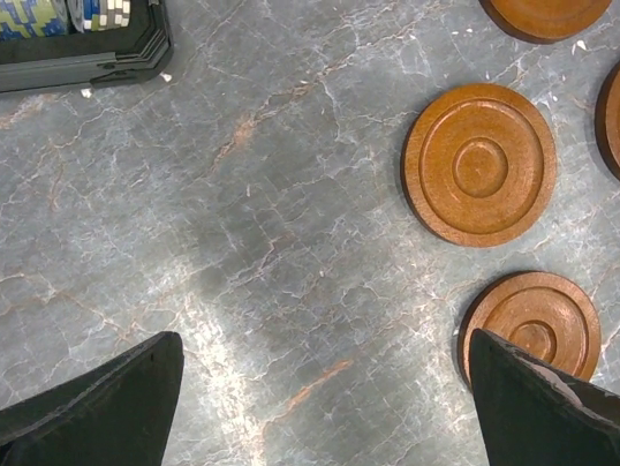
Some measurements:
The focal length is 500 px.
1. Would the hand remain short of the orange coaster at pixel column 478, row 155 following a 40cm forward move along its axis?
Nope
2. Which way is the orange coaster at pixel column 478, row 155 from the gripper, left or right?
Looks like right.
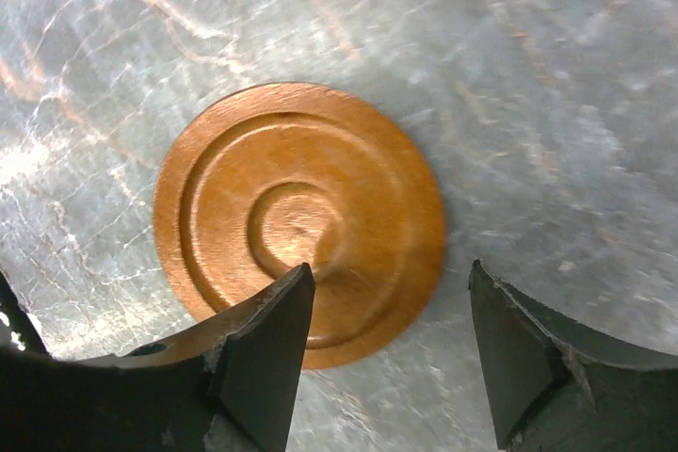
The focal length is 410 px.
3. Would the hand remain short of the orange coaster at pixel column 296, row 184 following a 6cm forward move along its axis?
Nope
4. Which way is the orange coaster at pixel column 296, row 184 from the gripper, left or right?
Looks like left.
